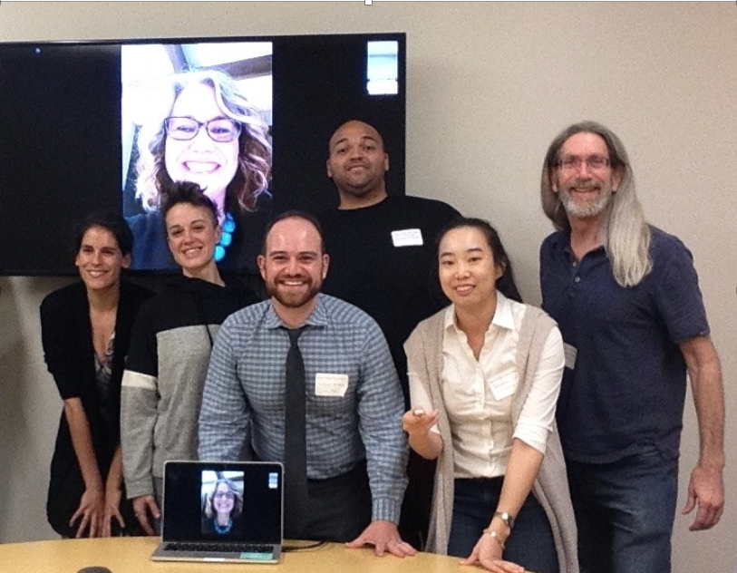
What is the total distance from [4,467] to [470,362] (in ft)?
7.45

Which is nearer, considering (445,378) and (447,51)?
(445,378)

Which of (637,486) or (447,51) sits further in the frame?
(447,51)

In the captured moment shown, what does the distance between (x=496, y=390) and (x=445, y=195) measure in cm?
119

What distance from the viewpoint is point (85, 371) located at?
275 centimetres

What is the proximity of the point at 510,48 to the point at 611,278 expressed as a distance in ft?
4.02

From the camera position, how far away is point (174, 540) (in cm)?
193

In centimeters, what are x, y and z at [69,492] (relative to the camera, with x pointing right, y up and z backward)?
(-105, -72, -281)

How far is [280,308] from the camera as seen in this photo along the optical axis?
2.22 metres

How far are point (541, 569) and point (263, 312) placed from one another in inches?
40.0

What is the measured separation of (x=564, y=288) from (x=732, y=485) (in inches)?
54.2

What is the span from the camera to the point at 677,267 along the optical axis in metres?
2.19

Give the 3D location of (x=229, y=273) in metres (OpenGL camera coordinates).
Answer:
(-0.52, 0.05, -3.00)

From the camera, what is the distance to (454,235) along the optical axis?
2166 millimetres

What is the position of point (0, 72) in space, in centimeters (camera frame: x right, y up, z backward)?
(-144, 83, -312)

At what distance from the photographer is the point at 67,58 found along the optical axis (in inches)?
122

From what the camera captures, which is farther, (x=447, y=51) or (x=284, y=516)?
(x=447, y=51)

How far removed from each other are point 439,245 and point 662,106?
1.33 metres

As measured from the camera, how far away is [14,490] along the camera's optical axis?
3400 mm

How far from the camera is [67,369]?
2738 mm

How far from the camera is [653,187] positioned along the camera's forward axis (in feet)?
9.96
